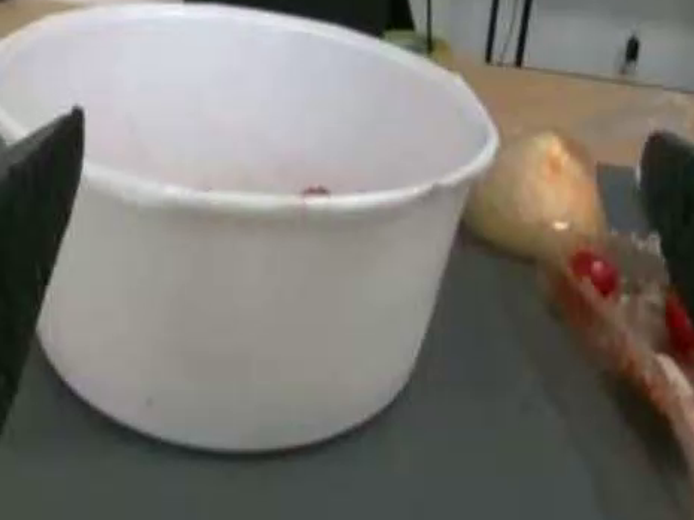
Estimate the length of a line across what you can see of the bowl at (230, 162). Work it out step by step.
True span ≈ 21.1 cm
Endpoints: (178, 444), (259, 11)
Span in pixels = sqrt((259 - 178)^2 + (444 - 11)^2) = 441 px
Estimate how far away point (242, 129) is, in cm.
41.6
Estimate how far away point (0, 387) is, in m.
0.096
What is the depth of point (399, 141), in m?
0.377
